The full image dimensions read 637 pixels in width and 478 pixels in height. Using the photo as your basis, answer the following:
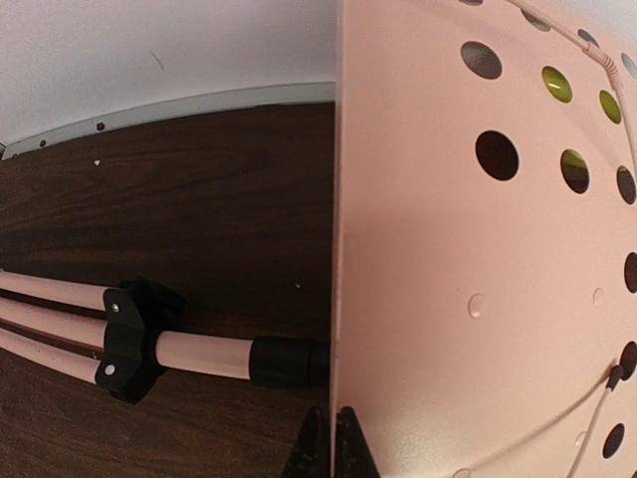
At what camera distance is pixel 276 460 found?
168 millimetres

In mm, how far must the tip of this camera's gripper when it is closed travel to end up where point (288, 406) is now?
95

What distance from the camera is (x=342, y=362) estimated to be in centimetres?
9.6

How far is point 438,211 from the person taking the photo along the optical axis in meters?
0.10

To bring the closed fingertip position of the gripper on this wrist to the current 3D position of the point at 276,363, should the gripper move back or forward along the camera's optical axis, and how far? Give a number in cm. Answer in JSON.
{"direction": "forward", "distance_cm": 4.6}

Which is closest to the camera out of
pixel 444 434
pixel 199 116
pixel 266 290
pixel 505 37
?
pixel 444 434

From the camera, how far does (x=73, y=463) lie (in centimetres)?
17.1

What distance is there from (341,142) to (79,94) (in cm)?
29.1

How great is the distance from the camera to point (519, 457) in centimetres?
9.7

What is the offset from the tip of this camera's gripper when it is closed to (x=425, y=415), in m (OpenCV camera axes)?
(0.030, 0.000, 0.002)

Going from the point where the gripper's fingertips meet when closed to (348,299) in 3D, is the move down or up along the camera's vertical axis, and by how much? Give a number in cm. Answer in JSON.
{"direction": "up", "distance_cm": 3.8}

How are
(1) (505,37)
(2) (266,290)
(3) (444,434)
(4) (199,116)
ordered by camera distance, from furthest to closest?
(4) (199,116) > (2) (266,290) > (1) (505,37) > (3) (444,434)

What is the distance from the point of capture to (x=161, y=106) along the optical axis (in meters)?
0.25

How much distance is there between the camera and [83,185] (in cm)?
23.1

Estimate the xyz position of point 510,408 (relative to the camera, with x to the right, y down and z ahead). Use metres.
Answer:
(0.065, 0.057, 0.098)

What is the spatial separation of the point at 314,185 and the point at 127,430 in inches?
8.27

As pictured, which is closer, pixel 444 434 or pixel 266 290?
pixel 444 434

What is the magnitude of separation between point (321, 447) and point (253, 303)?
13.1 cm

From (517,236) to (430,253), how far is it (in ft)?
0.12

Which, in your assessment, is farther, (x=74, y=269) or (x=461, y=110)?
(x=74, y=269)

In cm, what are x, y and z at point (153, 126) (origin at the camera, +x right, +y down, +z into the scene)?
(-14.3, -10.1, 23.8)

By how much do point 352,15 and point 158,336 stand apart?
0.17 m

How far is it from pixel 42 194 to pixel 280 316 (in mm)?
263

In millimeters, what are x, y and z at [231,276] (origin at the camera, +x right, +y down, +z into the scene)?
(-59, 16, 199)

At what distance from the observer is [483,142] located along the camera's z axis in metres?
0.11

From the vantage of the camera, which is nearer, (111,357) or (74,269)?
(111,357)

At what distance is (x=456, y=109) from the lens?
4.26 inches
